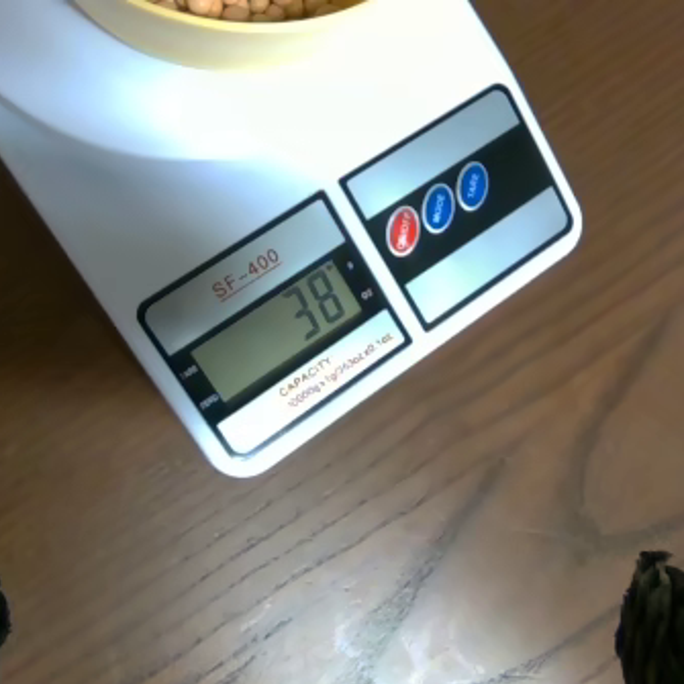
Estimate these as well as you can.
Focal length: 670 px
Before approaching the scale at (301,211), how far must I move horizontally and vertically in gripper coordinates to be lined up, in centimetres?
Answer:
0.5 to the left, then 2.7 up
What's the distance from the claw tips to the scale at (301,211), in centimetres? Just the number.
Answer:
12.9
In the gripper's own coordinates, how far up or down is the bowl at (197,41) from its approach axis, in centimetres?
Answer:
7.3 up
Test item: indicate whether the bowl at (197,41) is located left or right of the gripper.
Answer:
left
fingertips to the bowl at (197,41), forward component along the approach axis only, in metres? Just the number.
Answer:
0.091
